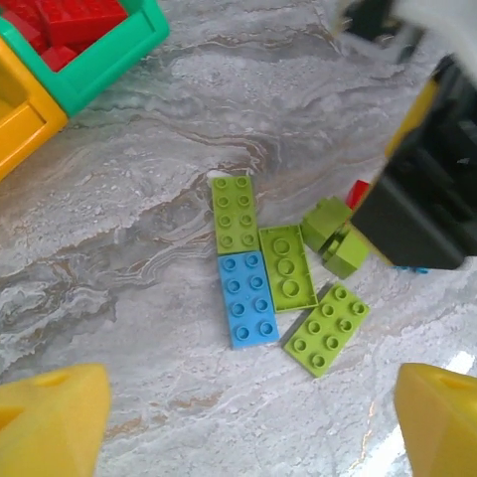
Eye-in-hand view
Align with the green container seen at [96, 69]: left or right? Confirmed: left.
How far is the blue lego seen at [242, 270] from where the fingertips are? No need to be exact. 18 cm.
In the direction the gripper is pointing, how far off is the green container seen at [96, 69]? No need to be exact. Something like 26 cm.
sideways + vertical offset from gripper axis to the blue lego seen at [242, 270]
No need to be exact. You'd move 1 cm left and 7 cm down.
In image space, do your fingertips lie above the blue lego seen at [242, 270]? No.
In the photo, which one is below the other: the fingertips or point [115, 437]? In the photo, point [115, 437] is below the fingertips.
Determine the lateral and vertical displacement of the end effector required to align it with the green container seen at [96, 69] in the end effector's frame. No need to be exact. Shift 12 cm left and 6 cm up.
